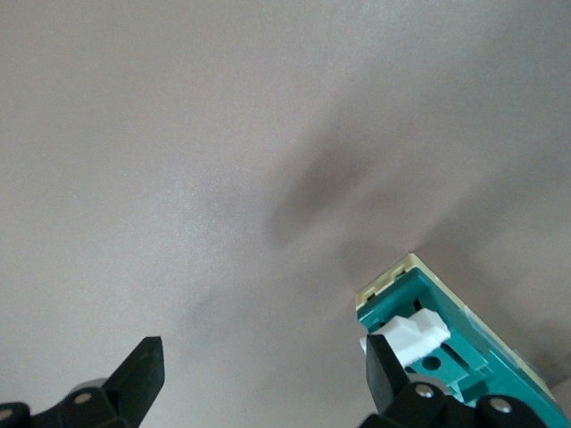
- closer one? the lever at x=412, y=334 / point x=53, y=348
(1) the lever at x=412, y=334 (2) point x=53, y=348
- 1
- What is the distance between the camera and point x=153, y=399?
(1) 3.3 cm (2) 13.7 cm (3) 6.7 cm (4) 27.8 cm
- 2
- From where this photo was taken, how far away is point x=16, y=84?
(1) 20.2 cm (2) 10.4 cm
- 1
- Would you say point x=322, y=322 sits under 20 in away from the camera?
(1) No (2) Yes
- 2
